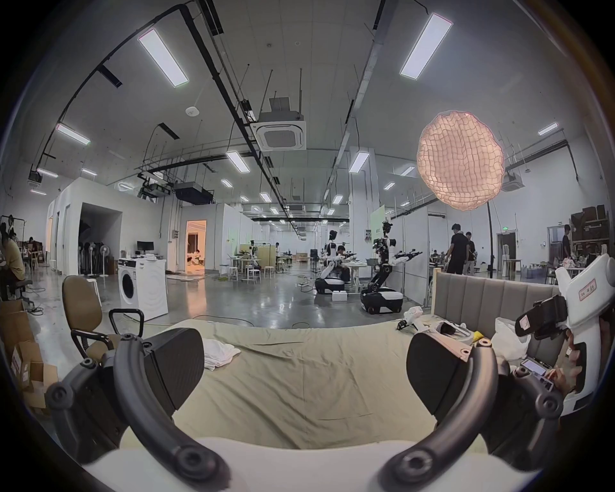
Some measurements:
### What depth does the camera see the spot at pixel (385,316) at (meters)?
About 2.577 meters.

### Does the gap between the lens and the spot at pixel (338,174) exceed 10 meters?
Nope.

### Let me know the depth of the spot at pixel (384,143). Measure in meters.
About 5.858 meters.

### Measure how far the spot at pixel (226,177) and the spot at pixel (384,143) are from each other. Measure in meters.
About 6.879 meters.

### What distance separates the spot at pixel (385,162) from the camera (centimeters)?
About 699.9 centimeters.

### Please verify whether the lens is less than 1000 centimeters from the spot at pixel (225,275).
Yep.

